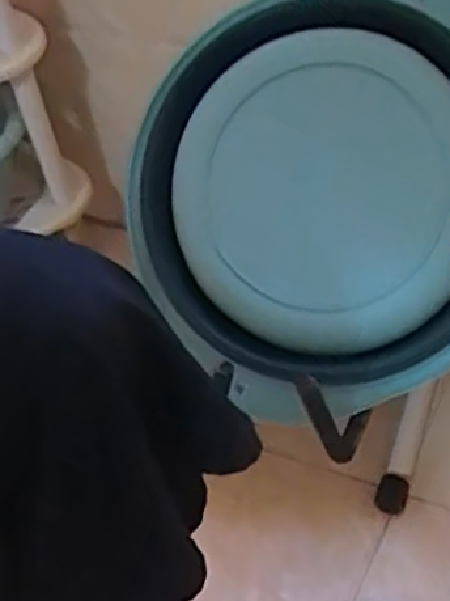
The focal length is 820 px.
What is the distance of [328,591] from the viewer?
74.1cm

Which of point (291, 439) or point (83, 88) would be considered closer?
point (291, 439)

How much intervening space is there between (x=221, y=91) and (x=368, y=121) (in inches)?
5.28

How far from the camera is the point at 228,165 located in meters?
0.76

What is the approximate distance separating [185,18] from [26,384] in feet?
2.13

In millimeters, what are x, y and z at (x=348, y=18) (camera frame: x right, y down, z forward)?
(108, -238, 732)

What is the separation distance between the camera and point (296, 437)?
2.868 ft

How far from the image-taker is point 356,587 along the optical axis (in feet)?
2.42

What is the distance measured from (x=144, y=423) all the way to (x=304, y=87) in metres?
0.43

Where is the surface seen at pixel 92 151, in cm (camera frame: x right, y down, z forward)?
(-16.8, -18.7, 111.1)

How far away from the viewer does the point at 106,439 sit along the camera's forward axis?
1.337 feet

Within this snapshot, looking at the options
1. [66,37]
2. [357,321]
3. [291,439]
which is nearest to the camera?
[357,321]

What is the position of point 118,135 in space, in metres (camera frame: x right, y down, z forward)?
(-0.129, -0.199, 1.066)

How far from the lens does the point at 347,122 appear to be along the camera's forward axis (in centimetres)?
74.6

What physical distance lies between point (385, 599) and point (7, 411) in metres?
0.47

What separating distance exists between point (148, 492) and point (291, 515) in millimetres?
404

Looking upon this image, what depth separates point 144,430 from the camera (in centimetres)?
41.2

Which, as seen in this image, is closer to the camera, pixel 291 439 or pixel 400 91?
pixel 400 91

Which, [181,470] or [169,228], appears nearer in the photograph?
[181,470]

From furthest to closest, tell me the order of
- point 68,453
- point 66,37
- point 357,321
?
point 66,37 → point 357,321 → point 68,453

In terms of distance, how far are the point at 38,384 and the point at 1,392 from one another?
0.68 inches

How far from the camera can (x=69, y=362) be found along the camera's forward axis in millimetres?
396

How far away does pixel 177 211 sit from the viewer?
757 mm
